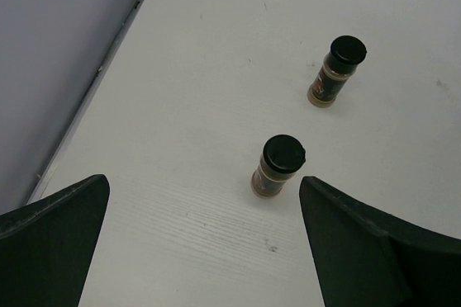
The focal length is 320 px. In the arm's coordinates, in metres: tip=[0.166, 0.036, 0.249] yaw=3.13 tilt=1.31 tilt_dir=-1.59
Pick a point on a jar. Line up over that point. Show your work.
Jar: at (282, 156)
Where the gripper would land: (205, 247)
Gap right in the picture ≈ 0.073 m
Gap up in the picture ≈ 0.073 m
Picture right, in the arm's axes = (cos(yaw), sin(yaw)) = (cos(3.13), sin(3.13)) = (-1.000, 0.012)
Picture up, in the arm's axes = (-sin(yaw), cos(yaw)) = (-0.012, -1.000)
Move = gap right * picture right + gap up * picture up = 0.073 * (-1.000, 0.012) + 0.073 * (-0.012, -1.000) = (-0.074, -0.072) m
Goal = tip + move = (0.166, 0.036) + (-0.074, -0.072) = (0.092, -0.036) m
Length of the move = sqrt((-0.074)^2 + (-0.072)^2) = 0.103 m
Already lined up (within 0.02 m)? 0.103 >= 0.02, so no
